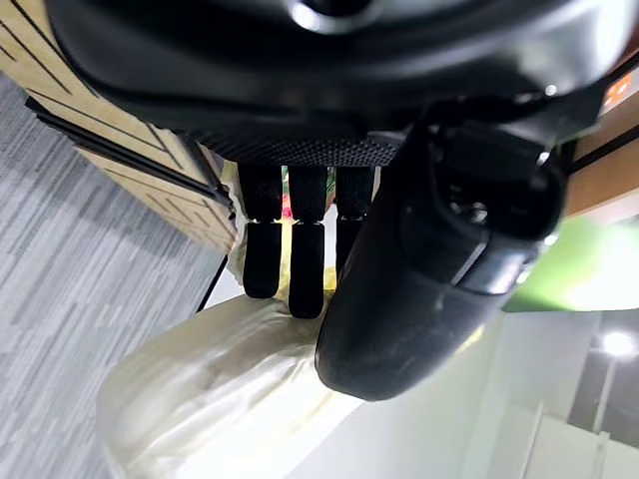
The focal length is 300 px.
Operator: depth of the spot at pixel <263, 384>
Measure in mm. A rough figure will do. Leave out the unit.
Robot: 113
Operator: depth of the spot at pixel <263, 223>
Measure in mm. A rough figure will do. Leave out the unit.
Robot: 130
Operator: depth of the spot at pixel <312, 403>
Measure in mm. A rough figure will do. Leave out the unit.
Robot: 119
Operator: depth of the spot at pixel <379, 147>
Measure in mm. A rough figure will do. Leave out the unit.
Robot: 71
